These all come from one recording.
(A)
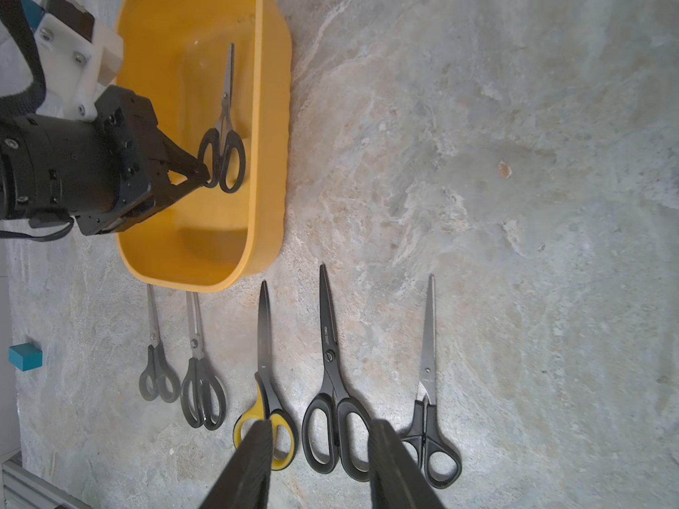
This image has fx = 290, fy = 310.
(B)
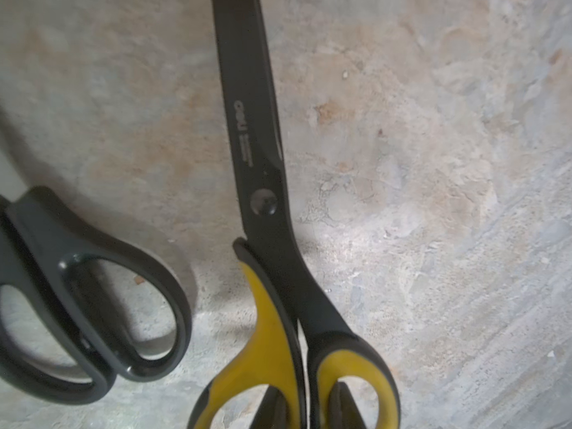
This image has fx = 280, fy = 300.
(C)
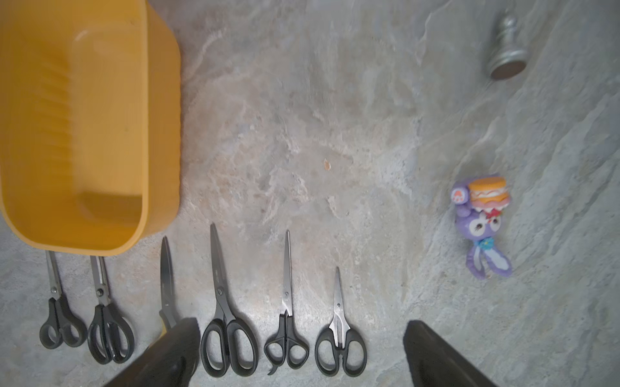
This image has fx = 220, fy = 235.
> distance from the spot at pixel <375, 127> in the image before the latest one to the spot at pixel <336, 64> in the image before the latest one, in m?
0.023 meters.
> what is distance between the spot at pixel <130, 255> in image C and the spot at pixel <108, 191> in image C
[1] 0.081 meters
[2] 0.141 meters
1
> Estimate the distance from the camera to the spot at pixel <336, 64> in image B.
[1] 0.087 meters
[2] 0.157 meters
1
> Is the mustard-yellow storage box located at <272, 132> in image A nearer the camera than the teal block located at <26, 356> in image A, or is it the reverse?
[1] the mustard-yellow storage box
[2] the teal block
1
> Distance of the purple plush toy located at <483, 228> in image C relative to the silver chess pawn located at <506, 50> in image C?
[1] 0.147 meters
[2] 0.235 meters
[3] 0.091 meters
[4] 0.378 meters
1
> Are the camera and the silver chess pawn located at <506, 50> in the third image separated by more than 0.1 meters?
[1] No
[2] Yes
2
